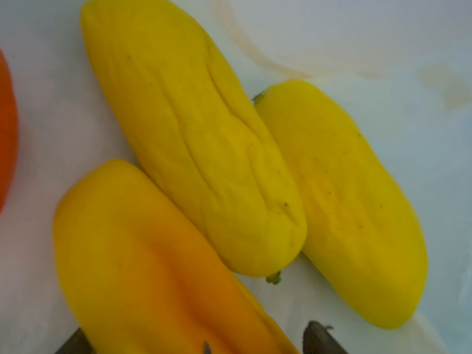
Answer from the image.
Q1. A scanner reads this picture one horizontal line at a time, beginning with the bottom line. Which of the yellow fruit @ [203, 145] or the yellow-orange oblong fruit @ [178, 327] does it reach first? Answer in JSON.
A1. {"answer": "the yellow-orange oblong fruit"}

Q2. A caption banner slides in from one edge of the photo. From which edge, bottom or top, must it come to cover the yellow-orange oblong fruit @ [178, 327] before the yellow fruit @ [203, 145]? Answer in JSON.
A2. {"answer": "bottom"}

